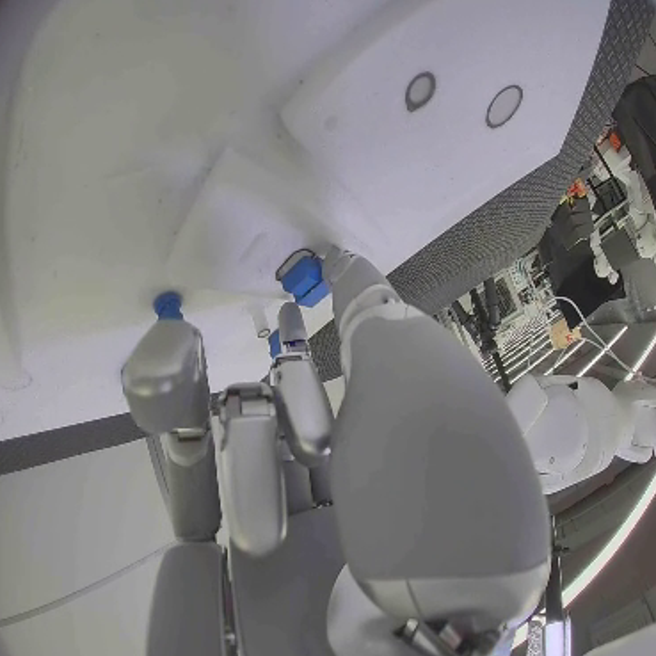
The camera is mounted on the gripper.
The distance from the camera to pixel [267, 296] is 15 centimeters.
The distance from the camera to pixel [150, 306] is 10 centimeters.
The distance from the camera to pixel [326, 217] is 11 centimeters.
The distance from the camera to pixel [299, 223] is 11 centimeters.
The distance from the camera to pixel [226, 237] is 9 centimeters.
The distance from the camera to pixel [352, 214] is 12 centimeters.
